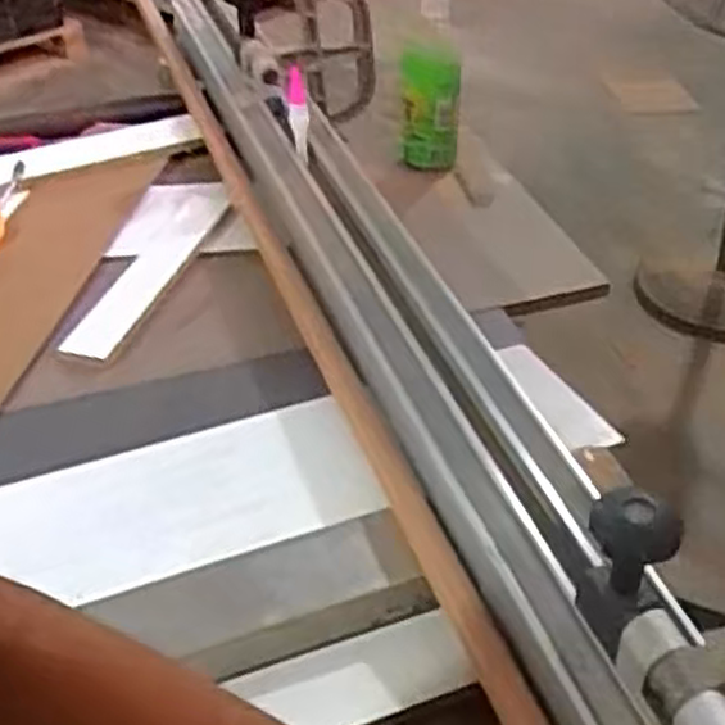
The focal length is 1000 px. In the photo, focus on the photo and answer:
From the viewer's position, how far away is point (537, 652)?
0.598m

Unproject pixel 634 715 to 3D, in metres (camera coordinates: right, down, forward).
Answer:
(0.145, 0.188, 0.527)

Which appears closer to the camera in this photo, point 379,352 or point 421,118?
point 379,352

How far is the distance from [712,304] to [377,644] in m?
1.700

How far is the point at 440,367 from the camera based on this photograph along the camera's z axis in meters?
0.747

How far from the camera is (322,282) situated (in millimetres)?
894

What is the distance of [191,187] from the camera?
3.673ft

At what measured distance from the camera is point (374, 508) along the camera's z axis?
0.737m

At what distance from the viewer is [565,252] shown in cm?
103.3

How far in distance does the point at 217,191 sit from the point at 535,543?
0.632 m

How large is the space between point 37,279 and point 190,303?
0.247 metres

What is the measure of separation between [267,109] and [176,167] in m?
0.135

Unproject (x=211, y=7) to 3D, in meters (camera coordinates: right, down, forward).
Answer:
(-0.198, -0.471, 1.332)

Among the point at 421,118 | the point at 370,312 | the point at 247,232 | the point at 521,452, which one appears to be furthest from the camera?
the point at 421,118

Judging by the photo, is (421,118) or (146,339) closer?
(146,339)

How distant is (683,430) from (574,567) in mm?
1470

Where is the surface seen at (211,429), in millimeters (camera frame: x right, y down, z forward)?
(-122, 54, 843)

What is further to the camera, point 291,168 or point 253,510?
point 291,168

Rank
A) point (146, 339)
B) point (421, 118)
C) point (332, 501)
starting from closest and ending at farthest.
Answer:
1. point (332, 501)
2. point (146, 339)
3. point (421, 118)

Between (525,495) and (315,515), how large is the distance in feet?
0.561

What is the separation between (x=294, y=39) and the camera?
1.129m

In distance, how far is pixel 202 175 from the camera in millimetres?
1139

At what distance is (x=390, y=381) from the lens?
0.789m
